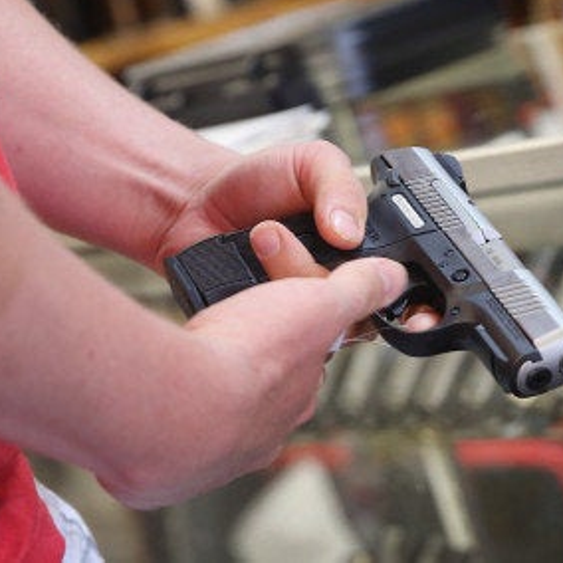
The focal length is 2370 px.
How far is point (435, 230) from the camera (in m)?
1.043
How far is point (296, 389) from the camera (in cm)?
91.2
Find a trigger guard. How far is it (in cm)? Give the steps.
Location: (423, 337)
Edges: (373, 326), (468, 345)
Span in pixels = sqrt((468 - 373)^2 + (345 - 326)^2) = 97 px
Actual span ≈ 4.1 cm
Depth = focal length * actual span / span in pixels = 2370 * 4.1 / 97 = 100.2 cm
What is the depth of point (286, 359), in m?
0.900
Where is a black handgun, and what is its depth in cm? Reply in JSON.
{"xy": [435, 274], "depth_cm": 102.2}
